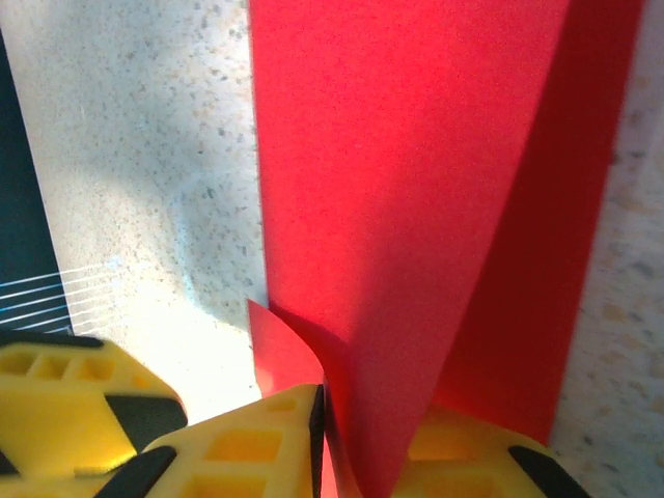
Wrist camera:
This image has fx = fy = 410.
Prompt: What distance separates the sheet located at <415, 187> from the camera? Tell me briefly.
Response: 0.080m from the camera.

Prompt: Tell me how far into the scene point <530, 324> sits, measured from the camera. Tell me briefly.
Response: Roughly 0.070m.

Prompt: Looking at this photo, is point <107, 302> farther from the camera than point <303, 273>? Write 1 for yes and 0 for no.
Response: 1

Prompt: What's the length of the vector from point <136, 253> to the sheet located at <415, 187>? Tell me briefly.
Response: About 0.224m.

